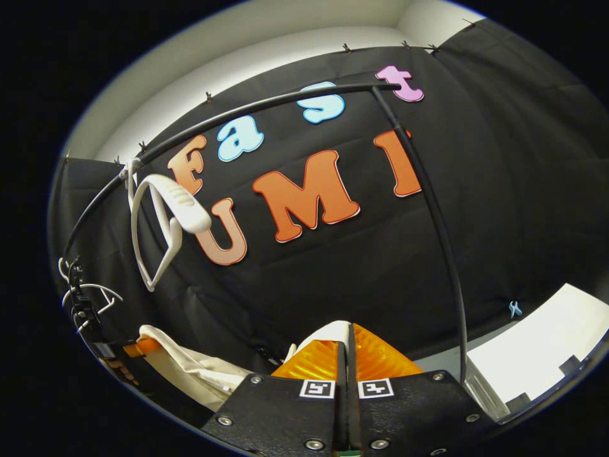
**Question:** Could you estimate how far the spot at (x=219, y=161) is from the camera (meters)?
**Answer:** I'd estimate 0.878 m.

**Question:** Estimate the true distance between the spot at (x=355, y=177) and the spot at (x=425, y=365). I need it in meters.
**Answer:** They're about 1.299 m apart.

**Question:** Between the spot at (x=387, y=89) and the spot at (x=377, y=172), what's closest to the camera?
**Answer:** The spot at (x=387, y=89), by the look of it.

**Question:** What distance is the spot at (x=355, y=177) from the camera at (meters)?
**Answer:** The spot at (x=355, y=177) sits about 0.775 m away.

